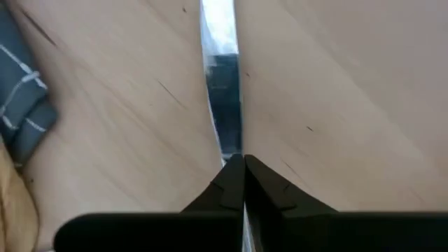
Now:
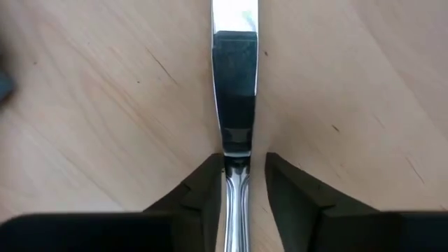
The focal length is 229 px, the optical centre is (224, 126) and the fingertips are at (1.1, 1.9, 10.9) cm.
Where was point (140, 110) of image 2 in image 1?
[154, 127]
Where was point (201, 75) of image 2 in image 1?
[198, 95]
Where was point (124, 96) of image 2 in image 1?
[141, 117]
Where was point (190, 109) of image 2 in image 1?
[192, 123]
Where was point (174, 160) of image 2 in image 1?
[184, 166]
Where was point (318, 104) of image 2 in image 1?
[293, 110]
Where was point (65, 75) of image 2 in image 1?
[95, 104]
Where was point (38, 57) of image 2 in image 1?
[75, 92]
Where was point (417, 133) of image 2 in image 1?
[376, 129]
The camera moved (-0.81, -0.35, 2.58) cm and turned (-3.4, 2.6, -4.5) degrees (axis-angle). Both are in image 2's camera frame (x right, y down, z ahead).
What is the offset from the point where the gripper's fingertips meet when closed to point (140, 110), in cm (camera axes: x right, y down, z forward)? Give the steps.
Same point in image 1: (154, 127)
Lens distortion: small
Without the rotation = (154, 127) rotated by (3.4, -2.6, 4.5) degrees = (143, 107)
Parallax in x = 143 - 140 = 3 px, too small to triangulate
Estimated depth ≈ 10.2 cm
Right of the camera = (x - centre x) * depth / focal length = (140 - 224) * 10.2 / 229 = -3.7 cm
Down from the camera = (y - centre y) * depth / focal length = (110 - 126) * 10.2 / 229 = -0.7 cm
Offset = (right, down, depth) - fingertips = (-3.7, -0.7, 10.2) - (1.1, 1.9, 10.9) = (-4.8, -2.6, -0.7) cm
Between the fingers? no
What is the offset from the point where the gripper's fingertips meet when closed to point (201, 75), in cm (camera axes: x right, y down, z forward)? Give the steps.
Same point in image 1: (198, 95)
Lens distortion: small, but the shift is too small to rely on once the turn is undone
Estimated depth ≈ 9.7 cm
Right of the camera = (x - centre x) * depth / focal length = (201 - 224) * 9.7 / 229 = -1.0 cm
Down from the camera = (y - centre y) * depth / focal length = (75 - 126) * 9.7 / 229 = -2.2 cm
Offset = (right, down, depth) - fingertips = (-1.0, -2.2, 9.7) - (1.1, 1.9, 10.9) = (-2.1, -4.1, -1.2) cm
Between the fingers? no
